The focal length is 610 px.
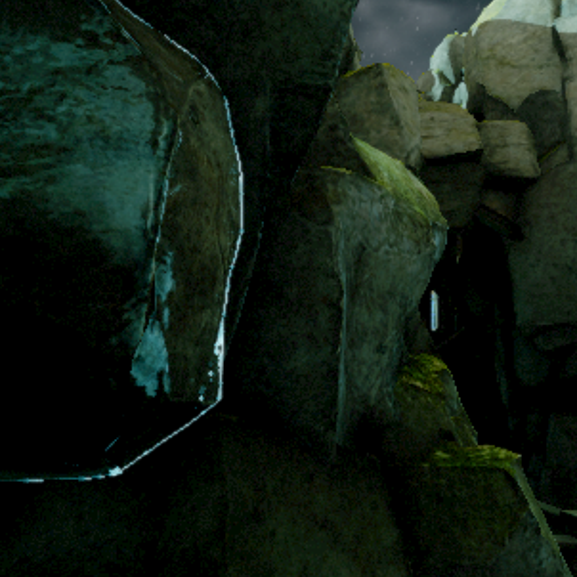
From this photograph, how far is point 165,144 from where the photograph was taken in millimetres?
3439

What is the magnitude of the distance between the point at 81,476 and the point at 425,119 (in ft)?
72.1

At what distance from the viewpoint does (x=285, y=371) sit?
5750 millimetres

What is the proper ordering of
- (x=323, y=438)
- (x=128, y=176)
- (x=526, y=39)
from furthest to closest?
(x=526, y=39)
(x=323, y=438)
(x=128, y=176)

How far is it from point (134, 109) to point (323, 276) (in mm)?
2842

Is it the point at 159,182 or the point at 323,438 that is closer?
the point at 159,182

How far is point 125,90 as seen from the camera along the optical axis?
343 cm

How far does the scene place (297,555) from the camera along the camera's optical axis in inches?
199

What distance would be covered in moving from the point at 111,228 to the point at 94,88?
85cm

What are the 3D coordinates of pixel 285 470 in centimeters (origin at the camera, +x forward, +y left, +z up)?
(542, 3, -158)

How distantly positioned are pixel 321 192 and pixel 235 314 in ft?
5.82

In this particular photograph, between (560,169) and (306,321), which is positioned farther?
(560,169)

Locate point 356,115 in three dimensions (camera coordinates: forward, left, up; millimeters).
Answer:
(11860, -1311, 3399)

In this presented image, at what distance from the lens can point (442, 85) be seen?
3642cm

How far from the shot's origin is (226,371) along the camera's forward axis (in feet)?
18.9

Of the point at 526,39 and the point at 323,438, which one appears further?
the point at 526,39

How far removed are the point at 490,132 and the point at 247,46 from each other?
2134cm

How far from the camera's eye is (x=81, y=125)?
10.7 feet

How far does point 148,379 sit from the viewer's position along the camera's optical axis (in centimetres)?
333

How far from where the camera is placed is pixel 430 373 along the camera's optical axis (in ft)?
30.0

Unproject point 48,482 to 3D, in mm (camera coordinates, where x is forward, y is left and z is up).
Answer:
(5176, 2031, -1628)

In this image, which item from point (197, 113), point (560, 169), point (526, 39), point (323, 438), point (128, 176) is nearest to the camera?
point (128, 176)

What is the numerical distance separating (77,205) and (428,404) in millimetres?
5963
